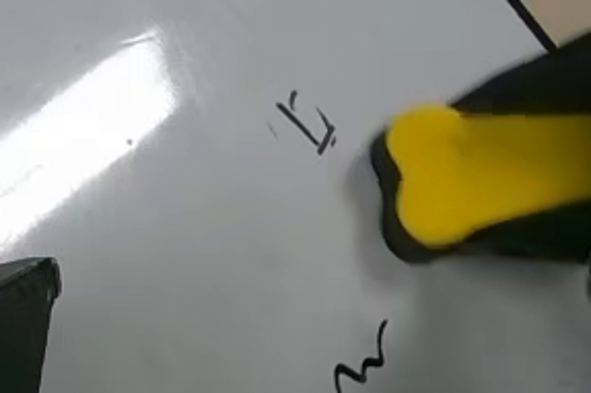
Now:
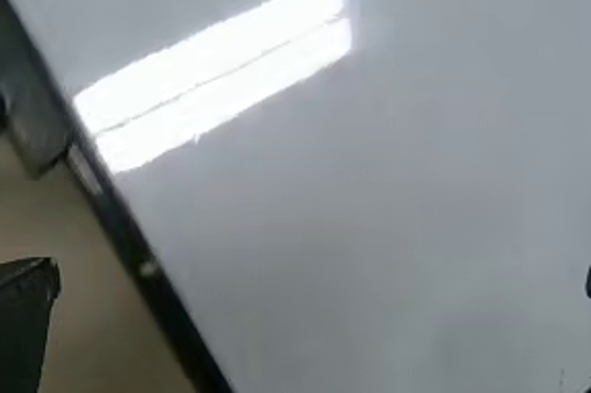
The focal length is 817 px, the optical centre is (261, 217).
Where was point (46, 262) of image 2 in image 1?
on the gripper
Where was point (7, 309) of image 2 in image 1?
on the gripper
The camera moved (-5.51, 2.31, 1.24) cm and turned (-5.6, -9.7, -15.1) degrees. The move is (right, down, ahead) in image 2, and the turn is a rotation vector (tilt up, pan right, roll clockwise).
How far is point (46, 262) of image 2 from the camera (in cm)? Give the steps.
Match in image 1: it moves with the camera, so can't triangulate
Estimated depth: about 10.4 cm
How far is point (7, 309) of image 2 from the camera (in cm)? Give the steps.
Match in image 1: it moves with the camera, so can't triangulate
Estimated depth: about 8.6 cm
